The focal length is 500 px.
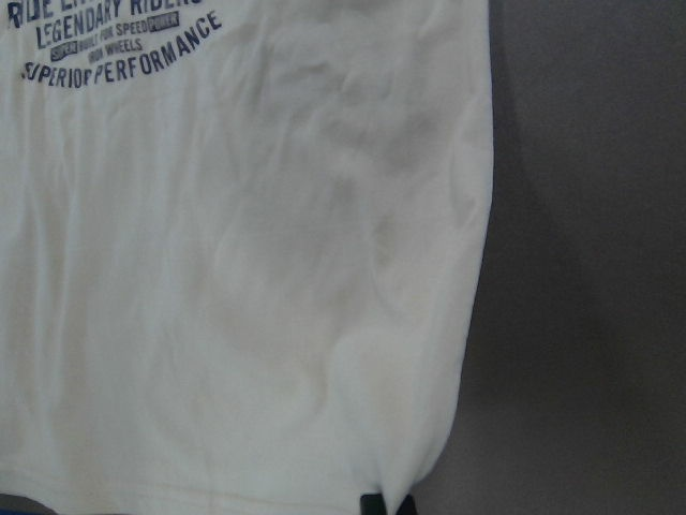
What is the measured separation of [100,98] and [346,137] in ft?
0.459

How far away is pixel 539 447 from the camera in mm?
201

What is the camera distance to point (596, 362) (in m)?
0.194

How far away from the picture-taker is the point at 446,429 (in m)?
0.183

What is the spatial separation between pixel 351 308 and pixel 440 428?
2.50 inches

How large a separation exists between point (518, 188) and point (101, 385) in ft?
0.746

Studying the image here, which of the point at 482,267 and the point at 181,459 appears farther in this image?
the point at 181,459

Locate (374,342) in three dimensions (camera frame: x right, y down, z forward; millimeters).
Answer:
(13, 37, 210)

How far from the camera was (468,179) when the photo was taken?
0.202 m

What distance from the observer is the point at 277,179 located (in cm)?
22.9

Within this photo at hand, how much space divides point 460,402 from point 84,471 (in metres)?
0.201

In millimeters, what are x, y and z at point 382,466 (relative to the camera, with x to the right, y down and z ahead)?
(14, 80, 189)

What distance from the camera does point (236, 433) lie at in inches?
9.24

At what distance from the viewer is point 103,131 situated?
261 millimetres

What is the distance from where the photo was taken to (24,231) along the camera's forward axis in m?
0.278

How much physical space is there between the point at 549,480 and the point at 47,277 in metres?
0.268

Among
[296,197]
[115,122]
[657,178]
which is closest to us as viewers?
[657,178]

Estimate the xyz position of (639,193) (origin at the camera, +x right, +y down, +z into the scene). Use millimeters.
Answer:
(112, -24, 188)

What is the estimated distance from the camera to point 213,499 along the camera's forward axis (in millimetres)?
240

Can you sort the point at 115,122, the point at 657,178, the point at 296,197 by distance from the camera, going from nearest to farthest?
1. the point at 657,178
2. the point at 296,197
3. the point at 115,122

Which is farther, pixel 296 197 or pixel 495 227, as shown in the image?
pixel 296 197

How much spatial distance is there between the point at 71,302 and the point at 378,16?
0.699 feet

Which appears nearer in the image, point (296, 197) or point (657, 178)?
point (657, 178)
